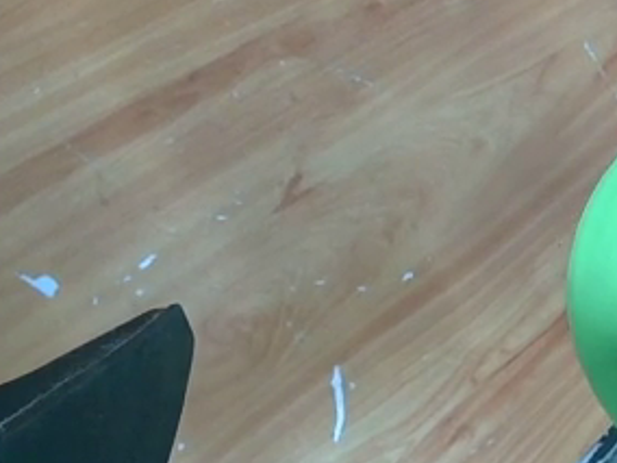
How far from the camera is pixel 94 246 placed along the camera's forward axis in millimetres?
365

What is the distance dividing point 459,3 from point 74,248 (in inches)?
9.51

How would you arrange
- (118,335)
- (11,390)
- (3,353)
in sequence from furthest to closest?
(3,353), (118,335), (11,390)

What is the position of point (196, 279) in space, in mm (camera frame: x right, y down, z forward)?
(-47, 21, 379)

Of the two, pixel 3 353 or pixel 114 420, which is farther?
pixel 3 353

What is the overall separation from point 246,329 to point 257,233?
4.3cm

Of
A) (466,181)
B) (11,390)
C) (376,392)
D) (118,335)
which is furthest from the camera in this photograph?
(466,181)

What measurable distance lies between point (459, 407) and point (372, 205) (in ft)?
0.358

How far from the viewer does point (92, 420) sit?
0.374ft

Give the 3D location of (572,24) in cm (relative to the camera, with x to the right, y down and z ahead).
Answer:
(15.7, -12.3, 49.0)

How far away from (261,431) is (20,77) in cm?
17.9

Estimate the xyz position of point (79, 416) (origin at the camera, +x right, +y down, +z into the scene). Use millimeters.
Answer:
(-28, 23, 110)

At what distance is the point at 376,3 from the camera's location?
0.440 metres

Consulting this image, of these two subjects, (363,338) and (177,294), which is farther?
(363,338)

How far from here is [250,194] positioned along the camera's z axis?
39.5cm

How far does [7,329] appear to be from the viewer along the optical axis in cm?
34.8

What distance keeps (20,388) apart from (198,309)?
0.873 ft

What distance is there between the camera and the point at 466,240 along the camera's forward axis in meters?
0.434

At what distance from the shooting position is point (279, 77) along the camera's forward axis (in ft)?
1.348

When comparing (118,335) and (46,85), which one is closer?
(118,335)

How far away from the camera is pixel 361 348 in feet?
1.320

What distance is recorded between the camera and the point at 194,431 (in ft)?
1.203

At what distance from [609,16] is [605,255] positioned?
1.324ft
